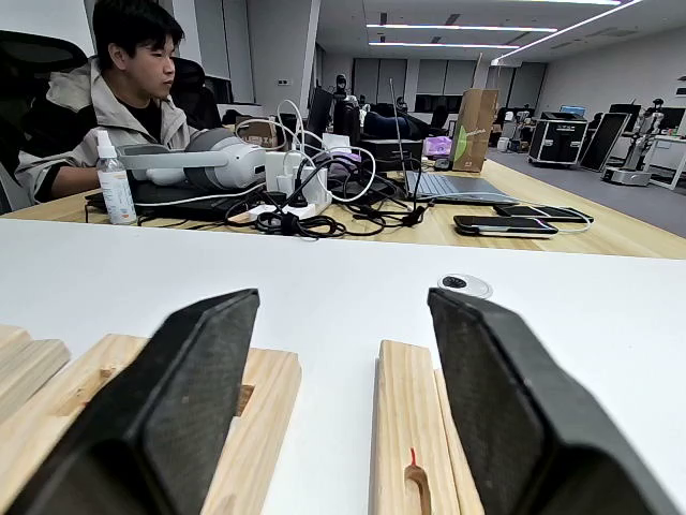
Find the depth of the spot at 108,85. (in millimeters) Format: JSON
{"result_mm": 912}

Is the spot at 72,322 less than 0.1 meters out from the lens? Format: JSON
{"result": false}

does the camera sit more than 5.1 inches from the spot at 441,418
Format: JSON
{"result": true}

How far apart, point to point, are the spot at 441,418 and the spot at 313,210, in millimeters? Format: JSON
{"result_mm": 475}

